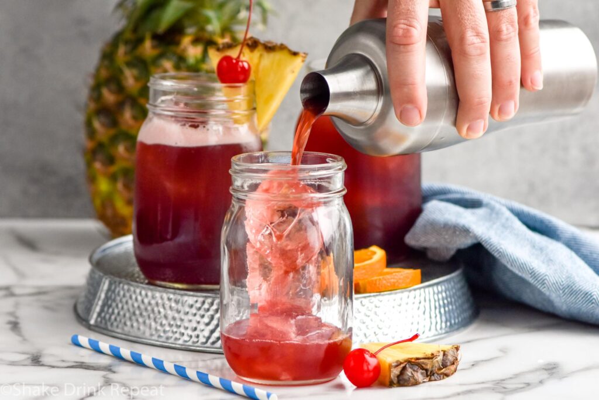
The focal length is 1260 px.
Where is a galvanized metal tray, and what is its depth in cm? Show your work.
Pixel: (200, 310)
Edges: (75, 304), (476, 310)
Apparent size = √((476 − 75)² + (310 − 304)²) = 401 px
Real size ≈ 25.7 cm
Distance from the camera = focal length × real size ÷ apparent size = 1260 × 25.7 ÷ 401 = 80.8 cm
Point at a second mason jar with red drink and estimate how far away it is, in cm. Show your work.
Pixel: (188, 175)
Edges: (169, 285), (205, 75)
Apparent size = √((205 − 169)² + (285 − 75)²) = 213 px
Real size ≈ 13.8 cm
Distance from the camera = focal length × real size ÷ apparent size = 1260 × 13.8 ÷ 213 = 81.6 cm
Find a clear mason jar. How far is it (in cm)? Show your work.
Pixel: (287, 269)
Edges: (285, 383), (289, 153)
Apparent size = √((289 − 285)² + (383 − 153)²) = 230 px
Real size ≈ 13.2 cm
Distance from the camera = focal length × real size ÷ apparent size = 1260 × 13.2 ÷ 230 = 72.3 cm
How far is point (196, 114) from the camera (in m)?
0.813
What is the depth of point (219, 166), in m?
0.812
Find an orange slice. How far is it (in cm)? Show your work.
Pixel: (388, 280)
Edges: (353, 286), (420, 275)
Apparent size = √((420 − 353)² + (286 − 275)²) = 68 px
Real size ≈ 4.4 cm
Distance from the camera = focal length × real size ÷ apparent size = 1260 × 4.4 ÷ 68 = 81.5 cm
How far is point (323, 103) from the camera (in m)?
0.738
